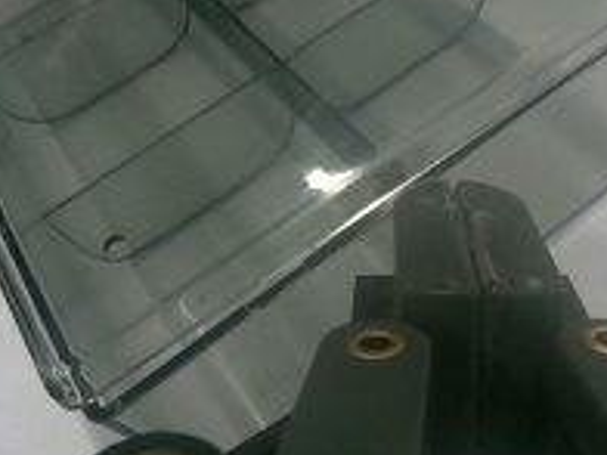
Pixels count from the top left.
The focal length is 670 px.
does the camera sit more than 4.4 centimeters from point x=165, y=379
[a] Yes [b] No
[a]
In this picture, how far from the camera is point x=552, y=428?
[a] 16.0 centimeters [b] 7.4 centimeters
[b]
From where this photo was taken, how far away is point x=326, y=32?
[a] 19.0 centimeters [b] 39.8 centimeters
[a]
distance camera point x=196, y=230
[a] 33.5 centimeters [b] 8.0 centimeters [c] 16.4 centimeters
[c]
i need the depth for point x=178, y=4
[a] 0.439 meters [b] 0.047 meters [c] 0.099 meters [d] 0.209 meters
[d]
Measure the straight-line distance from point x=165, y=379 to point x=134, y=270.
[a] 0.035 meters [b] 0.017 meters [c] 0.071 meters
[c]
